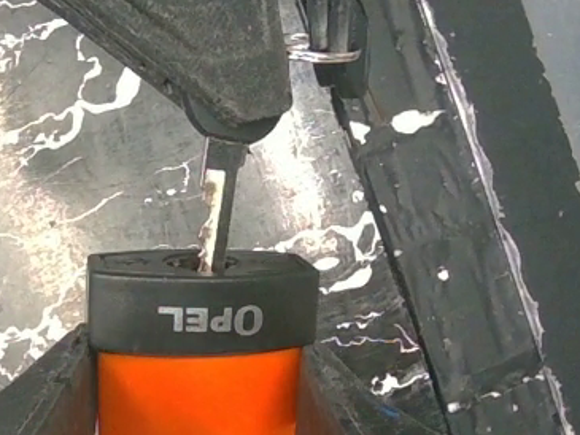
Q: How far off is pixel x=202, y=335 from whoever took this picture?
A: 127 millimeters.
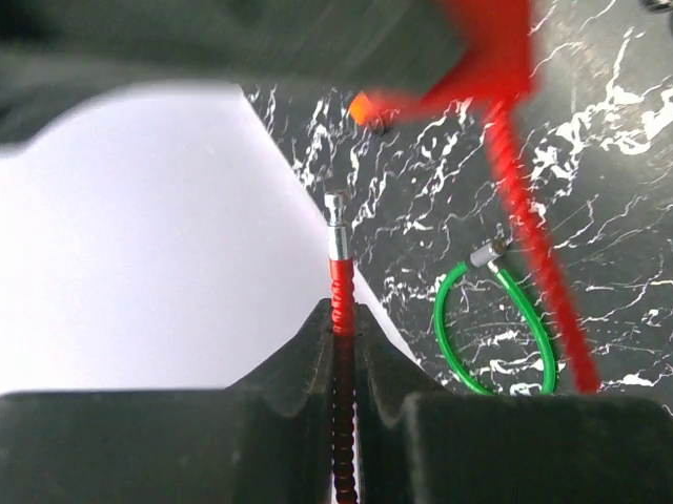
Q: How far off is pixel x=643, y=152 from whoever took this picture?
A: 339 millimeters.
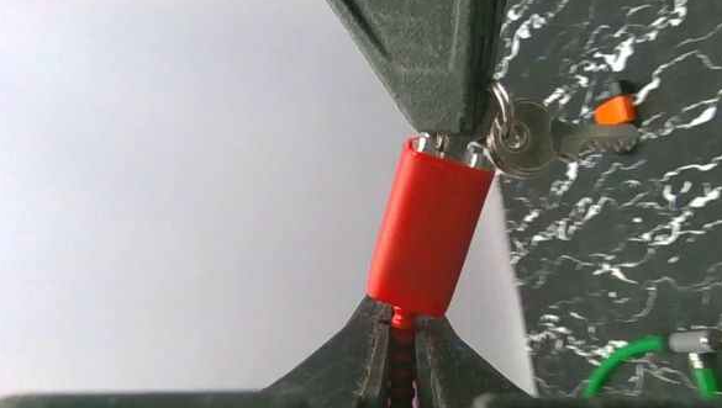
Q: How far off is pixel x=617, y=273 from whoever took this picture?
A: 549 millimeters.
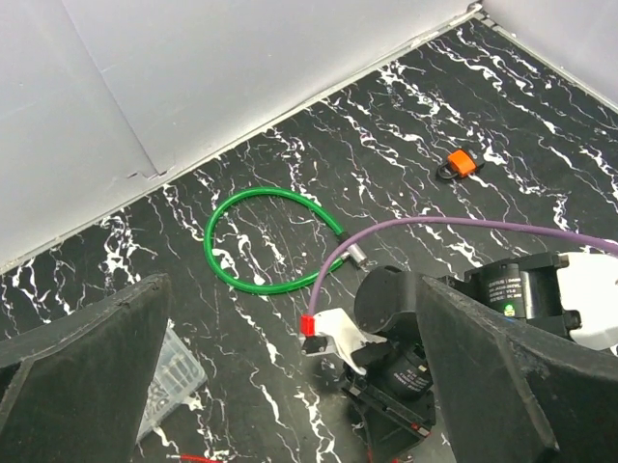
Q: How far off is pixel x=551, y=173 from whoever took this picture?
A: 687 millimeters.
